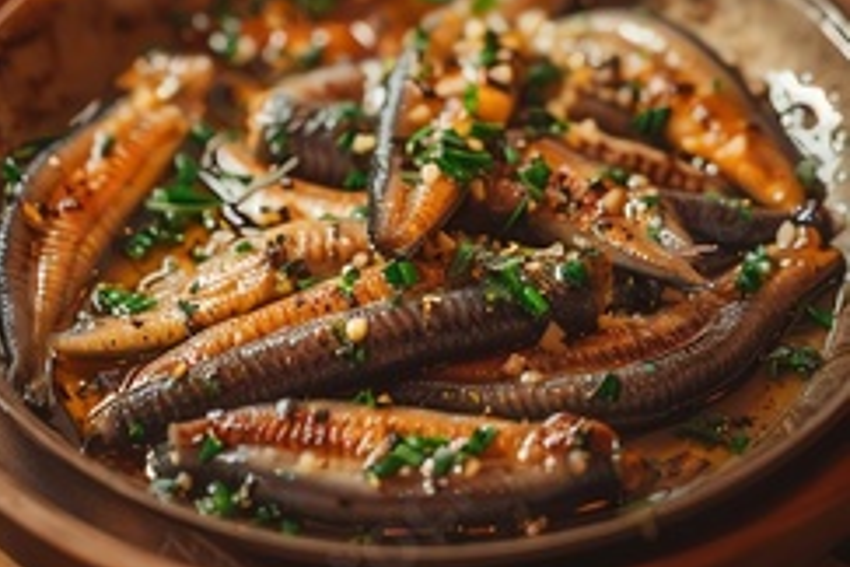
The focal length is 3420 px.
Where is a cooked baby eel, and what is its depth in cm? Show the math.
Position in the image: (362, 344)
Edge pixels: (89, 418), (606, 274)
Size in pixels = √((606 - 89)² + (418 - 274)²) = 537 px
True size ≈ 14.0 cm
Distance from the camera = focal length · true size / size in pixels = 3420 · 14.0 / 537 = 89.2 cm
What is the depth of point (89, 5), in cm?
102.2
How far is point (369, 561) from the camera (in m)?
0.838
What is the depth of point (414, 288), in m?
0.906
